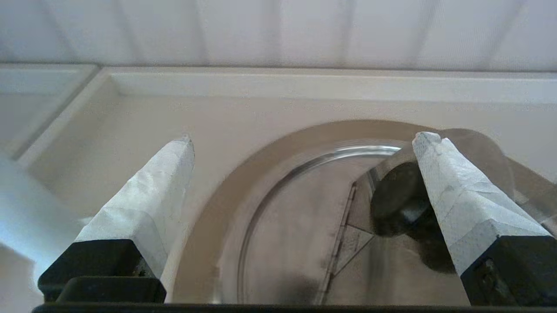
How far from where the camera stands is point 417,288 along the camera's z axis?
0.171m

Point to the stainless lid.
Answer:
(300, 244)

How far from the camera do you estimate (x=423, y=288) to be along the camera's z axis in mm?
171

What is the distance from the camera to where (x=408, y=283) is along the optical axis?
0.172 meters
